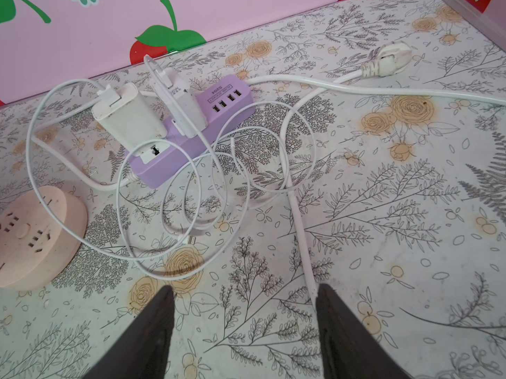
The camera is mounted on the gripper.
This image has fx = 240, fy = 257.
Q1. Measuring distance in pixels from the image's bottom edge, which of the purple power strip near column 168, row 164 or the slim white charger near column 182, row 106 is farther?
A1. the slim white charger

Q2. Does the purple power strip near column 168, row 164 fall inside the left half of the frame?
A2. yes

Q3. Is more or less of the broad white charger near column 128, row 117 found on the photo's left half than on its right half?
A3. more

